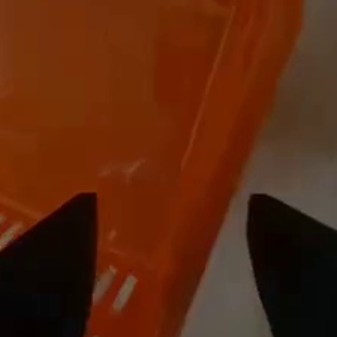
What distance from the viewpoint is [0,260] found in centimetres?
7.2

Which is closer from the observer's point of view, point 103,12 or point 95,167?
point 103,12

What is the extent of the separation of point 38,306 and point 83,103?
0.310 ft

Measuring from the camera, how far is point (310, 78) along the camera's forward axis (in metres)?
0.13

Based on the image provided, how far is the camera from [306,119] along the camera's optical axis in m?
0.14

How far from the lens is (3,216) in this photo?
167 millimetres

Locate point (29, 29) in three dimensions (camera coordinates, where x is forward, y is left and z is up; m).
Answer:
(0.143, 0.042, 0.042)

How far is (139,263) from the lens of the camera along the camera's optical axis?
165 mm

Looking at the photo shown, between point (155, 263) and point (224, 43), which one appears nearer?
point (224, 43)

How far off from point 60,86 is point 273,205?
0.08 metres

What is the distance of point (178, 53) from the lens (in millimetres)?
133

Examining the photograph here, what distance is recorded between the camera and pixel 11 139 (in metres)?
0.16

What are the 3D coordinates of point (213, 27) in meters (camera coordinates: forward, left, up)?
(0.129, -0.012, 0.038)

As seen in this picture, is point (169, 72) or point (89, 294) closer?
point (89, 294)

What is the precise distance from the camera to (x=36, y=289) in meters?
0.06

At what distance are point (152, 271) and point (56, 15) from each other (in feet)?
0.29

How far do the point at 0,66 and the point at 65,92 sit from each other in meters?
0.02

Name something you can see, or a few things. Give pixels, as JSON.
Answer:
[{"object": "wall", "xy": [201, 235]}]
